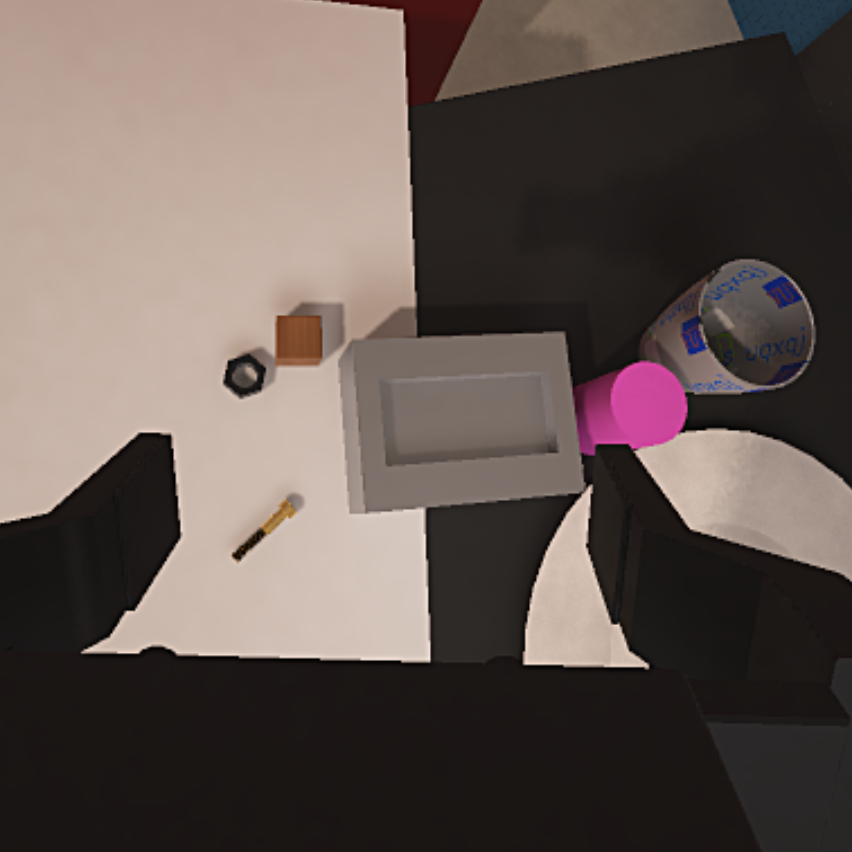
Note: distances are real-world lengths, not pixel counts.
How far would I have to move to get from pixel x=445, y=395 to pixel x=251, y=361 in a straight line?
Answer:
9.9 centimeters.
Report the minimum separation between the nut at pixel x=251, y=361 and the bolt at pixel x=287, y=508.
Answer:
5.5 centimeters.
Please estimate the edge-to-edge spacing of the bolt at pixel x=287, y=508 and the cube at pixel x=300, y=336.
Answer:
6.8 centimeters.
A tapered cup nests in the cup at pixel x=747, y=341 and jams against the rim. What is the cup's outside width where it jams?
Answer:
6.4 centimeters.
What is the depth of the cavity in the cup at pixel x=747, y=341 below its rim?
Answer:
7.7 centimeters.
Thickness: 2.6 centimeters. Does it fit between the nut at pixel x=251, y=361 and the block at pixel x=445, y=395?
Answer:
Yes.
